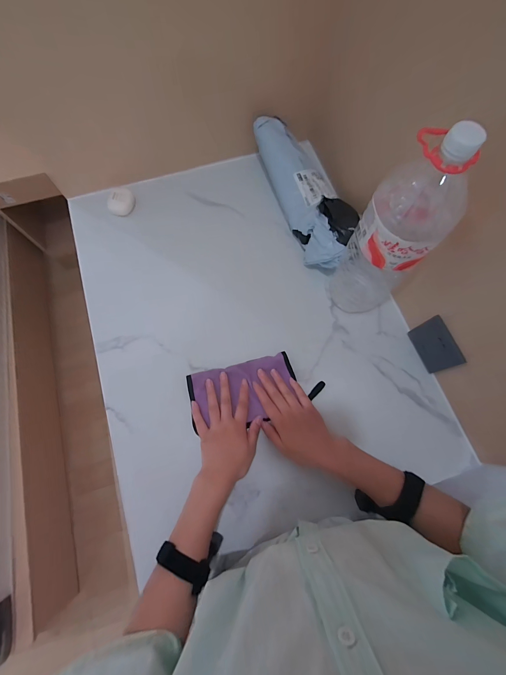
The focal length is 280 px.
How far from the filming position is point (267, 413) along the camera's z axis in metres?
0.483

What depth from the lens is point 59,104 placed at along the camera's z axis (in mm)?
486

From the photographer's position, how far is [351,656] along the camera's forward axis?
7.94 inches

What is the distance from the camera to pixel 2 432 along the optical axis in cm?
101.2

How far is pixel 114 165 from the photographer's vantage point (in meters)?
0.575

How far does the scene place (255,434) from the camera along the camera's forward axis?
47.2 cm

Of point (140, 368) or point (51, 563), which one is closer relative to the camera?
point (140, 368)

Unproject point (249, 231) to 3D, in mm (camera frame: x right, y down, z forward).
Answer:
(-7, -233, 618)

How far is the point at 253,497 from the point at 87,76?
2.502ft

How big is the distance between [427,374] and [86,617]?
57.74 inches

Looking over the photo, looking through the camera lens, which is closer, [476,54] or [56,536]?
[476,54]

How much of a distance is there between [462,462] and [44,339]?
158.6cm

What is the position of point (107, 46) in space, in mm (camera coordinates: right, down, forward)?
(-241, -482, 469)

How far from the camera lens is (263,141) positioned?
1.902 feet

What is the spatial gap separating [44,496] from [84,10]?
134.8cm

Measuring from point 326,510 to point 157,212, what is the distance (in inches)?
25.84

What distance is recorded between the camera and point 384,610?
228 millimetres

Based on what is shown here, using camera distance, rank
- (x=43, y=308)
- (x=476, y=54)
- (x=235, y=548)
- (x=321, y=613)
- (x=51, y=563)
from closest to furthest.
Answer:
(x=321, y=613), (x=476, y=54), (x=235, y=548), (x=51, y=563), (x=43, y=308)

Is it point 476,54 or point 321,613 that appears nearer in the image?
point 321,613

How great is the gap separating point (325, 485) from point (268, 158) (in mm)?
633

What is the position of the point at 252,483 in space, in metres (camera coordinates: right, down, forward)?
(0.000, 0.245, 0.473)

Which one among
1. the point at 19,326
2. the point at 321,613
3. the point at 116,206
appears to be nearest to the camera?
the point at 321,613

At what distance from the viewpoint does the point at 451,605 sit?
21.2 cm
